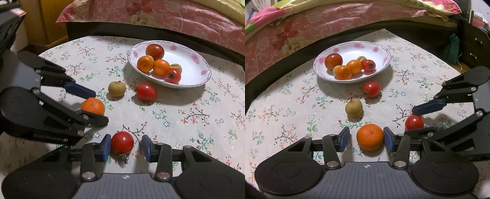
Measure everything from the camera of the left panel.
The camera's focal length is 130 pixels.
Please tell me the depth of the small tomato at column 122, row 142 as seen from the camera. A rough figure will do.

About 13 centimeters

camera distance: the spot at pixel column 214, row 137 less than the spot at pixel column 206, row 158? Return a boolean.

False

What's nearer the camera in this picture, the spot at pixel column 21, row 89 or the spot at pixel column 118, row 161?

The spot at pixel column 21, row 89

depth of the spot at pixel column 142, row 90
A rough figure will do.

About 20 centimeters

